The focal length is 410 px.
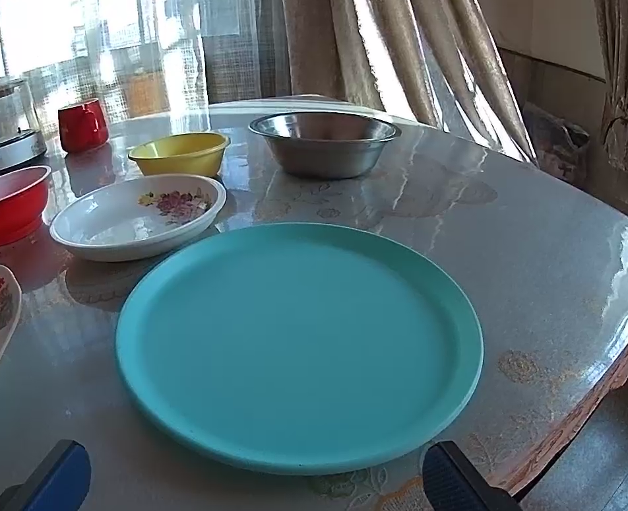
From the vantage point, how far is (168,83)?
1.107m

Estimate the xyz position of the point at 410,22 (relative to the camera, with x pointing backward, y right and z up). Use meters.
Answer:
(-1.062, 0.312, 0.714)

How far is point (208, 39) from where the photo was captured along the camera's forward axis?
3.683 feet

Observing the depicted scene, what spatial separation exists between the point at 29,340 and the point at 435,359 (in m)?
0.243

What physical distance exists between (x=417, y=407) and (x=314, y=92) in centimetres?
119.5

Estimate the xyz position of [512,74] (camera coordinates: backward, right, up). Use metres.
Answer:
(-2.022, 1.193, 1.103)

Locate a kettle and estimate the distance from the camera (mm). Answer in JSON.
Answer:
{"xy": [0, 127], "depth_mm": 541}

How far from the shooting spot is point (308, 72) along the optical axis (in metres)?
1.186

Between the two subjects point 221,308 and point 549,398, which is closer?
point 549,398

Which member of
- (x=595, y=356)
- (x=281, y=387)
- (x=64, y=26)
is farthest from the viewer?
(x=64, y=26)

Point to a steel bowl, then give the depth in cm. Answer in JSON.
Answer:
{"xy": [323, 142], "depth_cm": 40.2}

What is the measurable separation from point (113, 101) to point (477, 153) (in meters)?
0.996

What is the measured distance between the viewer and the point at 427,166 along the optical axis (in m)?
0.518

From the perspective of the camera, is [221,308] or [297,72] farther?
[297,72]

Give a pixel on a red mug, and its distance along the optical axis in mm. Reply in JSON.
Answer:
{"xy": [80, 124], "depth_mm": 590}

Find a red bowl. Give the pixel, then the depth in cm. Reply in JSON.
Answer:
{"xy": [3, 204], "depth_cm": 29.0}

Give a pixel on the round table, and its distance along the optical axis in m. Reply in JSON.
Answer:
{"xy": [561, 271], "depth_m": 0.309}

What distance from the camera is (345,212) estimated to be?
0.370 metres

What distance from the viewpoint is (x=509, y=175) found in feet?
1.744

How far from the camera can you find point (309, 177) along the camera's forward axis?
1.472 feet

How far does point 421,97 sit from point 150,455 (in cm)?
124.5

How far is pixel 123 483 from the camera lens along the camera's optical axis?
0.134 m

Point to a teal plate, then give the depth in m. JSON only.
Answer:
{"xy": [298, 342], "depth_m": 0.215}
